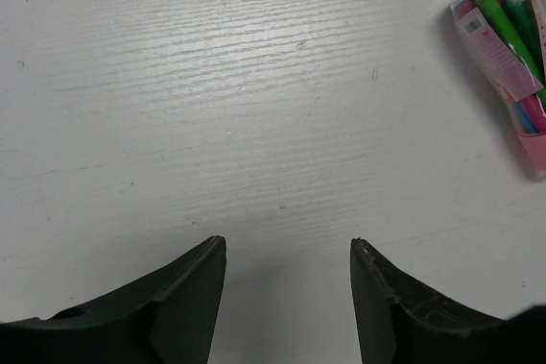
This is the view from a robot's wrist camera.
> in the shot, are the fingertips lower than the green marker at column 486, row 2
Yes.
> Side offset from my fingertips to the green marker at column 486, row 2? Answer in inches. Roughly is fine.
Around 4 inches right.
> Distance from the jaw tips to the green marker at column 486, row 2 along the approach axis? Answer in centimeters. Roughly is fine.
13 centimeters forward.
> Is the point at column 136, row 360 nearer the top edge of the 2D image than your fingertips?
No.
